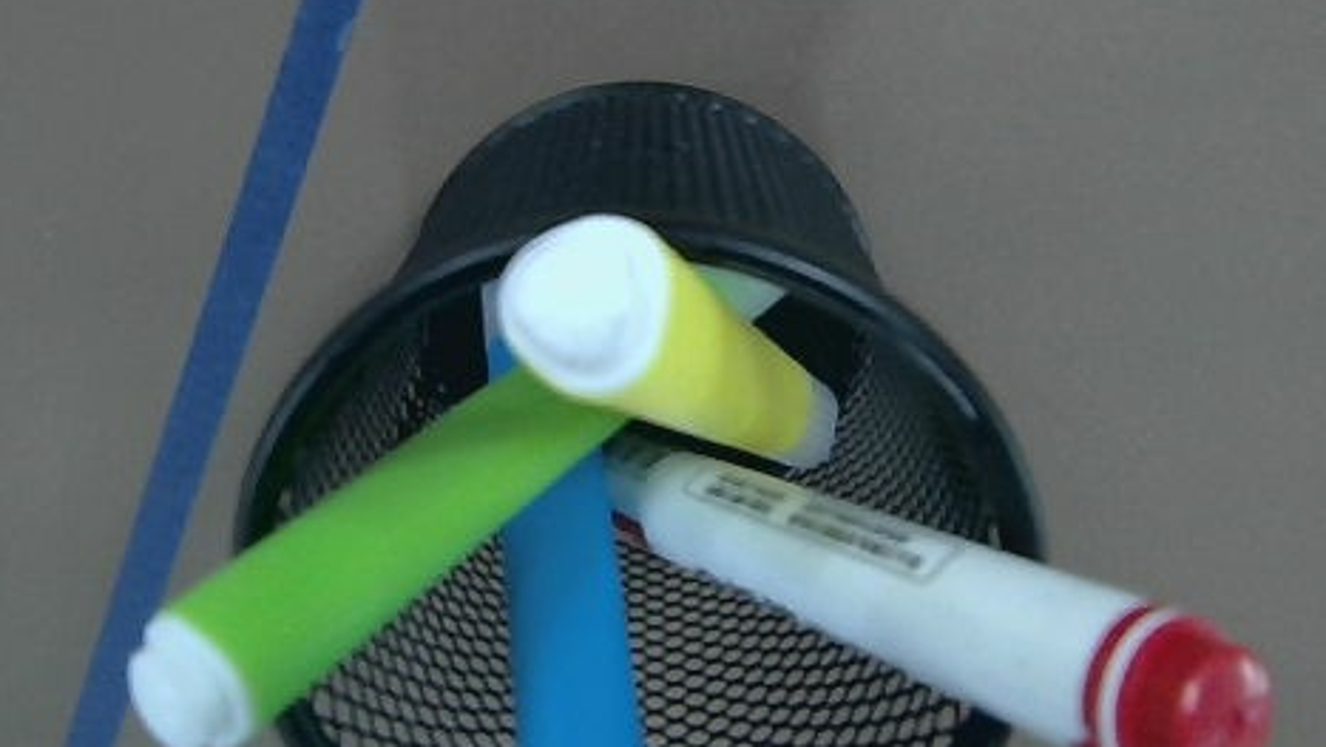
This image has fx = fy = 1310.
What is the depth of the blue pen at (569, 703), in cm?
15.4
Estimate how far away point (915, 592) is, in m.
0.129
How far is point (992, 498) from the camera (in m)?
0.139
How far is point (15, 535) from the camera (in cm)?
25.7
